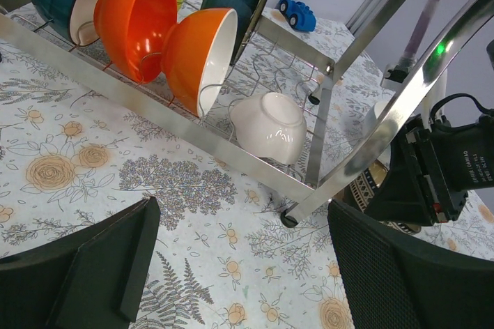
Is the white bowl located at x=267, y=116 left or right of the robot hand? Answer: Right, no doubt.
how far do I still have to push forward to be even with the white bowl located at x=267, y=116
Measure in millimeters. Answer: 168 mm.
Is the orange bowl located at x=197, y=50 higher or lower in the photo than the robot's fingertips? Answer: The orange bowl located at x=197, y=50 is higher in the photo.
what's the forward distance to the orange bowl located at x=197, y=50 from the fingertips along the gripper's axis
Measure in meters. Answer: The orange bowl located at x=197, y=50: 0.176 m.
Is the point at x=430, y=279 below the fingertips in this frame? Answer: Yes.
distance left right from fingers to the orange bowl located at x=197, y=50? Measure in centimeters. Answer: For the orange bowl located at x=197, y=50: 4.2 cm left.
